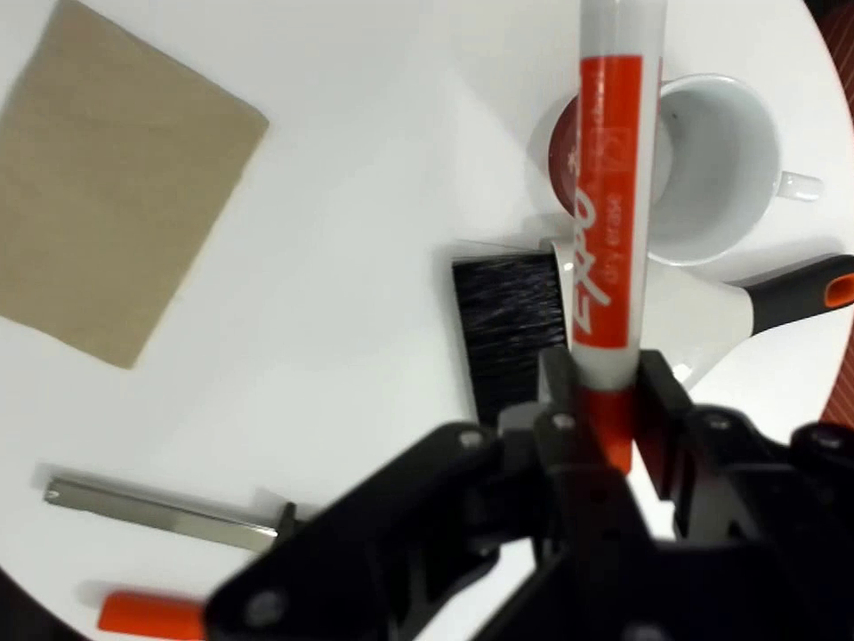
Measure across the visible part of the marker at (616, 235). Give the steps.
True size ≈ 1.6 cm
Edges: (574, 234), (646, 236)
Size in pixels = √((646 − 574)² + (236 − 234)²) = 72 px
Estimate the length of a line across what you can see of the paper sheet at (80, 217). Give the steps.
True size ≈ 16.6 cm
Edges: (23, 324), (167, 56)
Size in pixels = √((167 − 23)² + (324 − 56)²) = 304 px
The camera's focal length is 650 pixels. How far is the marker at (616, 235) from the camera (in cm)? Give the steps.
Depth = focal length × true size ÷ size in pixels = 650 × 1.6 ÷ 72 = 14.4 cm
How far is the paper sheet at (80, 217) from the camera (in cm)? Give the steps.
Depth = focal length × true size ÷ size in pixels = 650 × 16.6 ÷ 304 = 35.5 cm
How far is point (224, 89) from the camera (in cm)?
33.8
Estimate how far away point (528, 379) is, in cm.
42.2
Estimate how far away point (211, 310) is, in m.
0.380
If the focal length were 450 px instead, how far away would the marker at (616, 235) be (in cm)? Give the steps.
Depth = focal length × true size ÷ size in pixels = 450 × 1.6 ÷ 72 = 10.0 cm
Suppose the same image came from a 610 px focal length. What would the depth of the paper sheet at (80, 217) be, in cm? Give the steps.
Depth = focal length × true size ÷ size in pixels = 610 × 16.6 ÷ 304 = 33.3 cm
